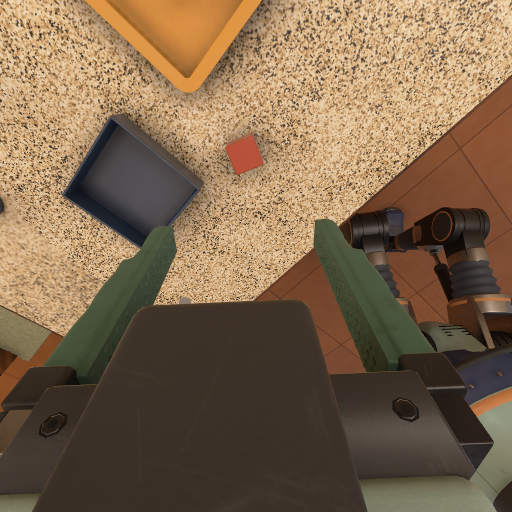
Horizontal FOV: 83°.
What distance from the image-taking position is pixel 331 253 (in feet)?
0.43

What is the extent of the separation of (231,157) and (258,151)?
3.7 cm

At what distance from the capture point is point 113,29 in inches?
13.59

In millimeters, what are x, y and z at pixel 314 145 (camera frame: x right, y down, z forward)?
(84, -159, 415)

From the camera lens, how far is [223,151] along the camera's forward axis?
417 mm

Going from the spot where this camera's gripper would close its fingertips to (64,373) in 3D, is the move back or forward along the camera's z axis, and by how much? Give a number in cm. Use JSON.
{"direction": "back", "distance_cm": 9.4}

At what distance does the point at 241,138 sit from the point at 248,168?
1.58 inches

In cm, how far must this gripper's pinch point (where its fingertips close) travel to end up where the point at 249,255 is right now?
33.6

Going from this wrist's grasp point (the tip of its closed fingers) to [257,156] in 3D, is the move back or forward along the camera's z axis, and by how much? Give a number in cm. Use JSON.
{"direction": "forward", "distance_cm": 21.4}

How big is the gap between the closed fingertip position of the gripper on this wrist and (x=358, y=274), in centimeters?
7.6

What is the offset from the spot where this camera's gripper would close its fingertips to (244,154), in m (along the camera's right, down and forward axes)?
(-0.009, -0.123, 0.213)

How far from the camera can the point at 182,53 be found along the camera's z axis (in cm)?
35.6

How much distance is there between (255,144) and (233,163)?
38 millimetres

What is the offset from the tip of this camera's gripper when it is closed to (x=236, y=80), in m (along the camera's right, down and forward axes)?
(-0.019, -0.216, 0.205)

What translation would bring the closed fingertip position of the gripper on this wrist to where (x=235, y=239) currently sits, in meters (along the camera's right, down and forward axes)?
(-0.028, -0.016, 0.319)

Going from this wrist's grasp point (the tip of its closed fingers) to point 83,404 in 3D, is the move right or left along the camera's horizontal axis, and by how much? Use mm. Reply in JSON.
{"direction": "left", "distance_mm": 28}

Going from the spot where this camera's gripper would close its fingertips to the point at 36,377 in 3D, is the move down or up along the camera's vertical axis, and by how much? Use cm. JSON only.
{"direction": "down", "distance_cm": 4.3}

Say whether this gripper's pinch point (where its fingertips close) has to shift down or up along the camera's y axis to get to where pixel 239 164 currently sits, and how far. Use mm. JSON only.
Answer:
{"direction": "up", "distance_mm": 111}

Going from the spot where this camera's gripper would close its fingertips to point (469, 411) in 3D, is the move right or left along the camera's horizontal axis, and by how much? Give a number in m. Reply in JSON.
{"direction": "right", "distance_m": 0.055}

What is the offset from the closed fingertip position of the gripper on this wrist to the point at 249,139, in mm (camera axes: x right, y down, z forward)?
(-2, -139, 204)
